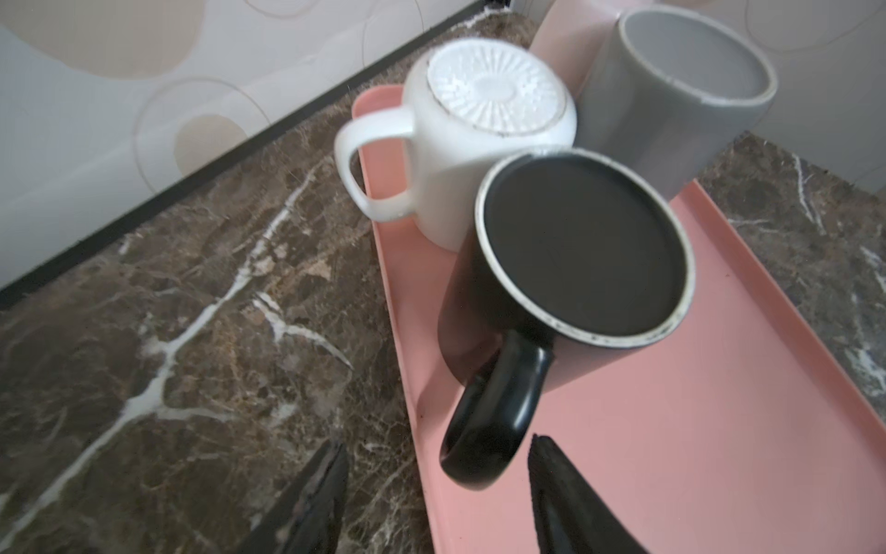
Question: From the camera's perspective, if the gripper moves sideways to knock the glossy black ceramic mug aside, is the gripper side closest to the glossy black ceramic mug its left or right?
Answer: Right.

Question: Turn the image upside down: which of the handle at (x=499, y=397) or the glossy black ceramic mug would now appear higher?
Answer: The handle.

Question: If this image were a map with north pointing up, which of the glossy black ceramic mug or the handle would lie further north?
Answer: The glossy black ceramic mug.

